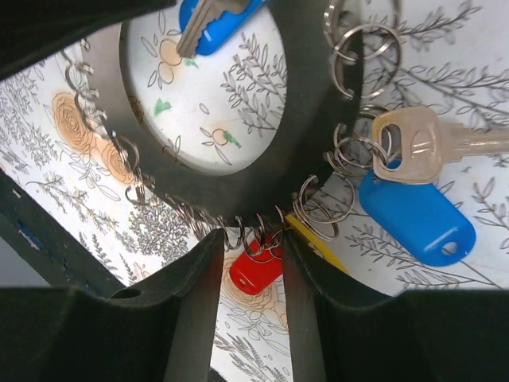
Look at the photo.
If the blue tag at <416, 214> and the blue-headed key at <209, 21> were both pushed rightward across the camera's view, which of the blue tag at <416, 214> or the blue-headed key at <209, 21> would be in the lead? Format: JSON
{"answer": "the blue tag"}

Moving the blue tag at <416, 214> which way, right or left, would make it less off-centre in the picture? Format: JSON
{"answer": "left"}

